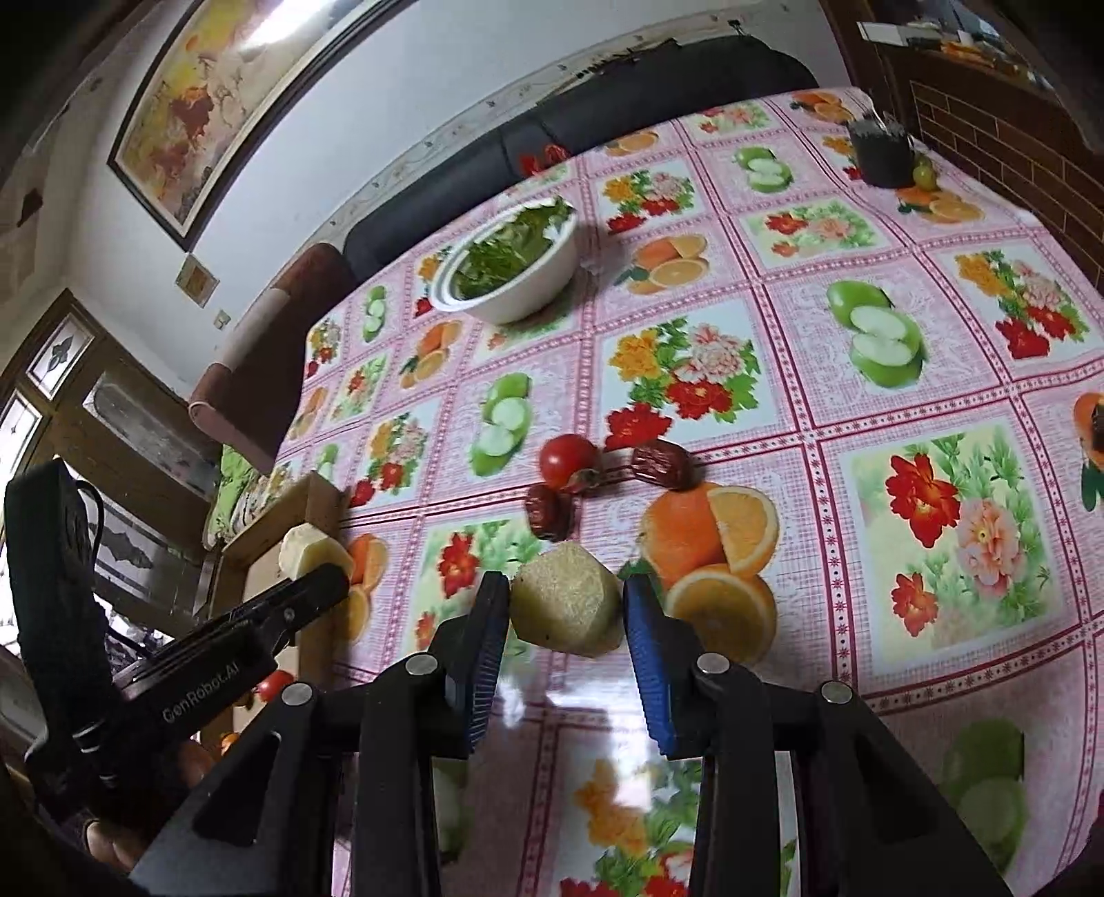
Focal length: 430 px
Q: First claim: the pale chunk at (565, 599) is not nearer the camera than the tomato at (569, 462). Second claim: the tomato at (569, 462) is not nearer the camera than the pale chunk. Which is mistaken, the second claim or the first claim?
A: the first claim
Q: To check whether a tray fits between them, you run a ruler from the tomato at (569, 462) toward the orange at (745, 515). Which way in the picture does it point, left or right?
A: right
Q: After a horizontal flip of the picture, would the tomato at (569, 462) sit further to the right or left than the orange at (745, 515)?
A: right
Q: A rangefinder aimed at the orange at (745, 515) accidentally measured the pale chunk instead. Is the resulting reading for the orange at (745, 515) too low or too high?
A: too low
